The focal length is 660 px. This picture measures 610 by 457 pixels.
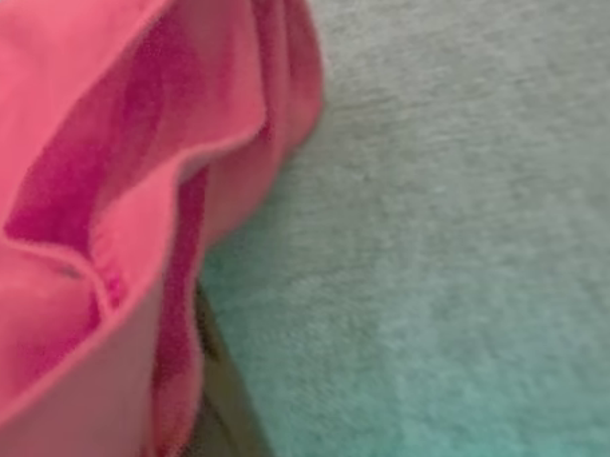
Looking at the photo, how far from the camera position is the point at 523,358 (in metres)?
0.095

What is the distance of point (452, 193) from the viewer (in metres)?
0.110

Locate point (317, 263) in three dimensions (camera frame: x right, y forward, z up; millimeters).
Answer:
(2, 104, -5)

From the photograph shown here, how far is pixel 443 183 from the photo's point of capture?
0.111 metres

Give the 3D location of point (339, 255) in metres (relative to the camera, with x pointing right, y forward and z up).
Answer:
(0.005, 0.104, -0.004)

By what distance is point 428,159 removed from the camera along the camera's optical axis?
0.114 meters

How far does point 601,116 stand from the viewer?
117mm

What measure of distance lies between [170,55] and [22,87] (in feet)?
0.113

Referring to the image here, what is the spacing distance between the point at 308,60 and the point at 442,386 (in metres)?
0.054

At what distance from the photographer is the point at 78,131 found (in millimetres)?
85

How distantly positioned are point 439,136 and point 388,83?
0.049 feet

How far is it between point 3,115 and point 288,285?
0.055 metres

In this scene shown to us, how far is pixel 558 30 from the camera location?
0.129 meters

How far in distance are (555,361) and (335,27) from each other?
0.239 ft

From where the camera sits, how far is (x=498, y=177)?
11.1 cm

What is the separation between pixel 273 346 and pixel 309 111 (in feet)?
0.136

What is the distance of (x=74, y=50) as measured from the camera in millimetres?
100

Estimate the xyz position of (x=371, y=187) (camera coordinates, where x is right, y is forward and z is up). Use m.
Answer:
(0.010, 0.111, 0.007)
